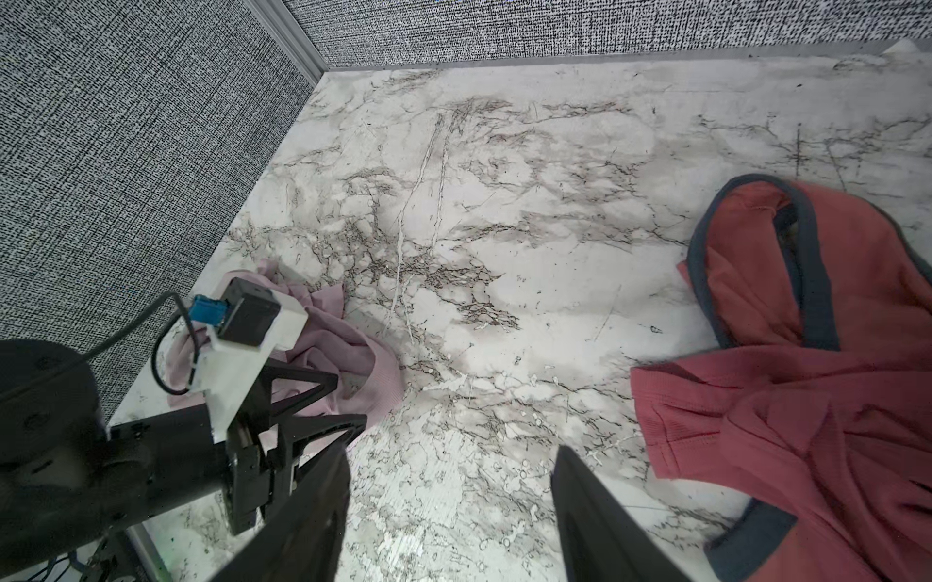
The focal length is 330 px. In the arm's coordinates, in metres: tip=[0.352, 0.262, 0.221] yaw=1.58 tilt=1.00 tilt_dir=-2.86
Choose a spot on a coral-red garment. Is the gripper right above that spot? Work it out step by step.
Coral-red garment: at (804, 427)
Going straight down, the gripper lands at: (546, 459)
Offset right in the picture ≈ 0.144 m
Offset up in the picture ≈ 0.014 m
Picture right, in the arm's axes = (cos(yaw), sin(yaw)) = (cos(1.58), sin(1.58)) = (-0.009, 1.000)
Picture up, in the arm's axes = (-sin(yaw), cos(yaw)) = (-1.000, -0.009)
Move = offset right * picture right + offset up * picture up = 0.144 * (-0.009, 1.000) + 0.014 * (-1.000, -0.009) = (-0.015, 0.144) m
New position = tip + move = (0.352, 0.262) + (-0.015, 0.144) = (0.337, 0.406) m
Distance to move = sqrt((-0.015)^2 + 0.144^2) = 0.145 m
Lined up (within 0.02 m)? 0.145 >= 0.02, so no
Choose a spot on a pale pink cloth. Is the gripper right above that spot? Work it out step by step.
Pale pink cloth: at (335, 348)
Going straight down, the gripper lands at: (546, 459)
Offset right in the picture ≈ -0.214 m
Offset up in the picture ≈ 0.106 m
Picture right, in the arm's axes = (cos(yaw), sin(yaw)) = (cos(1.58), sin(1.58)) = (-0.009, 1.000)
Picture up, in the arm's axes = (-sin(yaw), cos(yaw)) = (-1.000, -0.009)
Move = offset right * picture right + offset up * picture up = -0.214 * (-0.009, 1.000) + 0.106 * (-1.000, -0.009) = (-0.104, -0.215) m
New position = tip + move = (0.352, 0.262) + (-0.104, -0.215) = (0.248, 0.047) m
Distance to move = sqrt((-0.104)^2 + (-0.215)^2) = 0.239 m
Lined up (within 0.02 m)? 0.239 >= 0.02, so no
